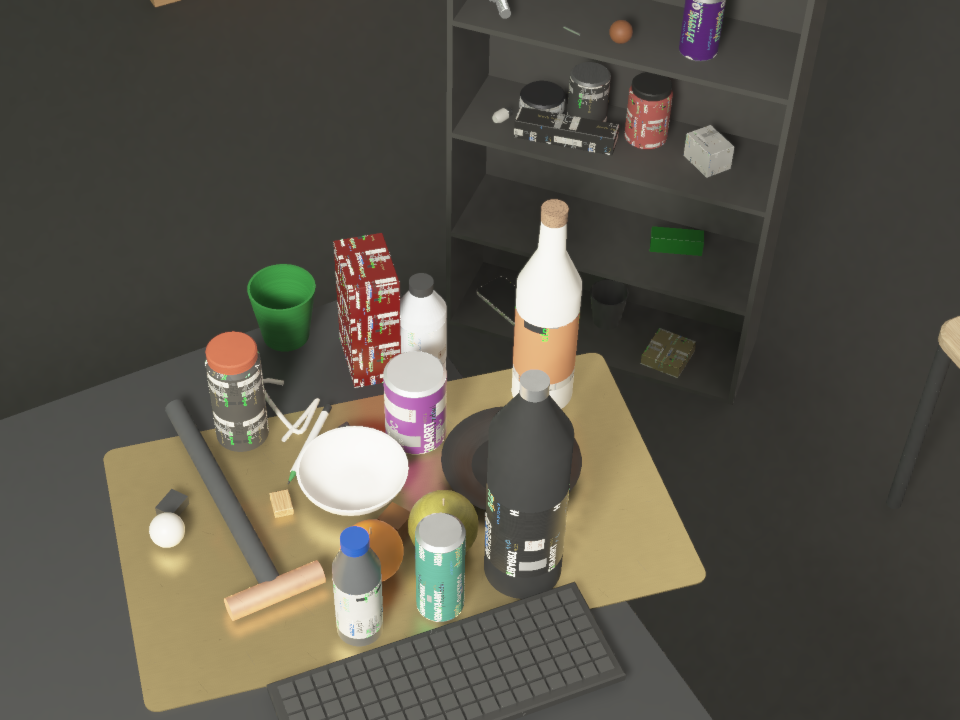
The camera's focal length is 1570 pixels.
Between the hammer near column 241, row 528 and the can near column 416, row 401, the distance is 0.8 feet.
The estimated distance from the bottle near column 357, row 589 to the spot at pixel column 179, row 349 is 5.4 feet.
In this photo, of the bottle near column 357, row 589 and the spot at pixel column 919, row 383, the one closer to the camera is the bottle near column 357, row 589.
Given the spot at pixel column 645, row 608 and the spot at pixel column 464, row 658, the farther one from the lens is the spot at pixel column 645, row 608.
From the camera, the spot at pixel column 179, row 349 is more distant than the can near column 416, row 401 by 4.5 feet.
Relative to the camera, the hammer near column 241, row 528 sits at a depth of 5.8 feet.
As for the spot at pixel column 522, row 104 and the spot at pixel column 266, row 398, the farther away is the spot at pixel column 522, row 104.
